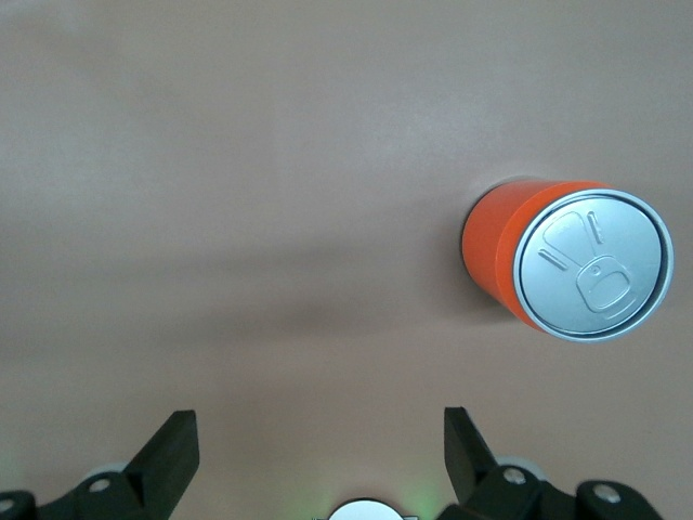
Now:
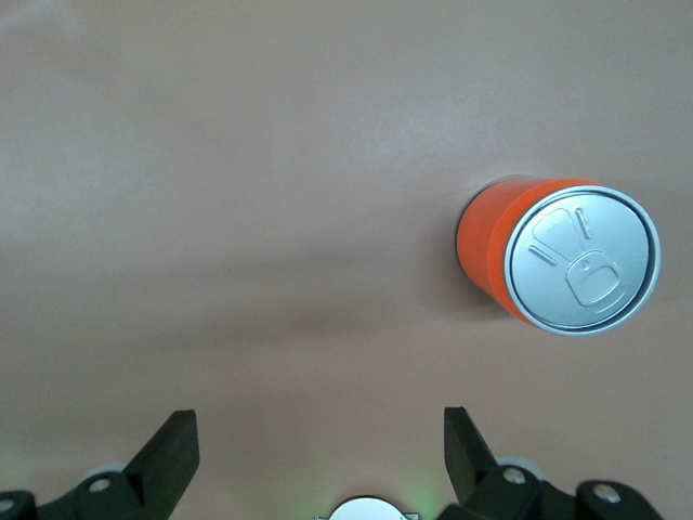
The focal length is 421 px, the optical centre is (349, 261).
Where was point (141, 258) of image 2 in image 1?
[139, 255]
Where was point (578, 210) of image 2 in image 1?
[590, 214]
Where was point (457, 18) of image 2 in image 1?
[466, 15]
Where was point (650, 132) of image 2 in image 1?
[660, 134]
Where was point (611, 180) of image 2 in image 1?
[621, 182]
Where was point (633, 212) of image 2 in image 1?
[647, 217]
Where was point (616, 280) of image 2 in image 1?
[627, 285]
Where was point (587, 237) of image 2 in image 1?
[599, 242]
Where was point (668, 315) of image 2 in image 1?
[674, 320]
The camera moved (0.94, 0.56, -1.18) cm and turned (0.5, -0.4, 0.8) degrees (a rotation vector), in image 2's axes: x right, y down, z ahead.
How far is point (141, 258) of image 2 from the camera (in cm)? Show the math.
Match in image 1: (139, 255)
Lens distortion: small
Without the rotation = (139, 255) rotated by (-0.5, 0.4, -0.8) degrees = (143, 262)
Parallax in y = 262 - 258 = 4 px, too small to triangulate
Depth ≈ 66.9 cm
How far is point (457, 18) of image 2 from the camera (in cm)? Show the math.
Match in image 1: (466, 15)
Lens distortion: small
Without the rotation = (466, 15) rotated by (-0.5, 0.4, -0.8) degrees = (465, 18)
Parallax in x = 465 - 457 = 8 px, too small to triangulate
Depth ≈ 58.6 cm
